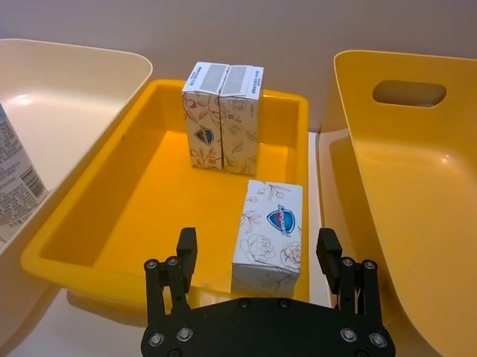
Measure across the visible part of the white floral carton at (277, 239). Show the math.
Physical size ≈ 3.4 cm
Edges: (237, 235), (300, 242)
Size in the image = √((300 − 237)² + (242 − 235)²) = 63 px
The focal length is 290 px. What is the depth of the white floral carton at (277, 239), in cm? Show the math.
Depth = focal length × physical size / size in the image = 290 × 3.4 / 63 = 15.7 cm
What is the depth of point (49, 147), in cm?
35.4
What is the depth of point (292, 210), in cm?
17.3
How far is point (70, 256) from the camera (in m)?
0.214
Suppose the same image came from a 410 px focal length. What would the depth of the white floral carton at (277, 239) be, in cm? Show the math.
Depth = focal length × physical size / size in the image = 410 × 3.4 / 63 = 22.1 cm
